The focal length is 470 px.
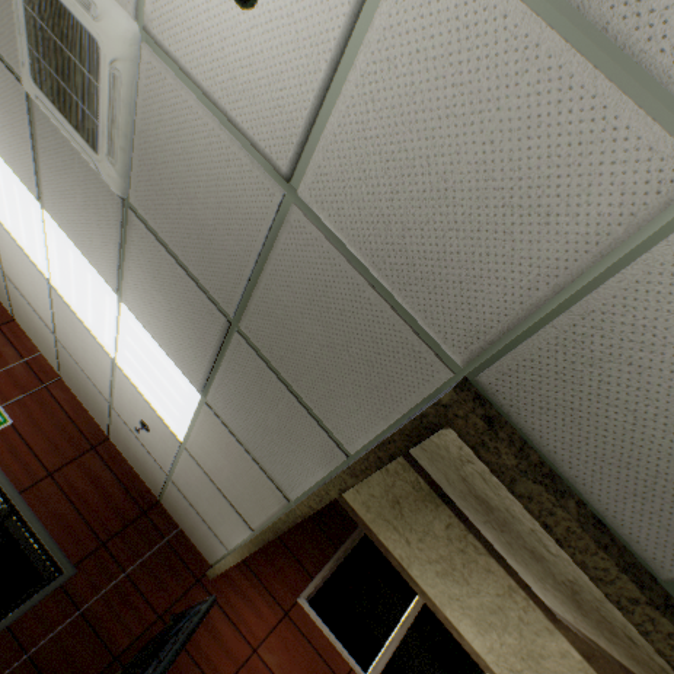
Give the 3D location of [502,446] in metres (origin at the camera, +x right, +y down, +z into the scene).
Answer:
(0.60, 0.39, 1.65)

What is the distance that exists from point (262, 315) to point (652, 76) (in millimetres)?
1853

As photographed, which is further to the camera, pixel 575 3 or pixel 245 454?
pixel 245 454

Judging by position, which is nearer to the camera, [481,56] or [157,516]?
[481,56]

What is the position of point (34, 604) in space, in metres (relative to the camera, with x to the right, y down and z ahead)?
(-3.00, 2.67, 4.80)

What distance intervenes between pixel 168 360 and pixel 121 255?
31.9 inches

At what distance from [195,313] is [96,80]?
1284 millimetres

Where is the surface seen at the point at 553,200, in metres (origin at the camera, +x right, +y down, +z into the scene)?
(0.59, -0.37, 1.24)

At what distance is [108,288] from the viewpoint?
363 cm

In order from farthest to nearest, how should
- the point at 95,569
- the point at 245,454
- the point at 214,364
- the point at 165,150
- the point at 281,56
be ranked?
1. the point at 95,569
2. the point at 245,454
3. the point at 214,364
4. the point at 165,150
5. the point at 281,56

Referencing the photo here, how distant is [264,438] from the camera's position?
3.09 meters

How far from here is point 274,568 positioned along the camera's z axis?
5826 millimetres

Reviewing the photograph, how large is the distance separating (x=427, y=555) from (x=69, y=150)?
5.52 meters

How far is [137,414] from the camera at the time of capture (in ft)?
15.2

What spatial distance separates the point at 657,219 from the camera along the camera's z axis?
3.67ft

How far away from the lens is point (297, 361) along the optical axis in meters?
2.42

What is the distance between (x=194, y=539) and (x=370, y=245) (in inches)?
194

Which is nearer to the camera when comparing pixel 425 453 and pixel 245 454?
pixel 245 454

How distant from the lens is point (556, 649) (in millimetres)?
4951

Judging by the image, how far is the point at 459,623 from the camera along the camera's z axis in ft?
19.7

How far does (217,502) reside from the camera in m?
4.32

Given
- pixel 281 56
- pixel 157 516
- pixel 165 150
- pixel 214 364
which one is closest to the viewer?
pixel 281 56

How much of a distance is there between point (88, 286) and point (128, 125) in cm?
188
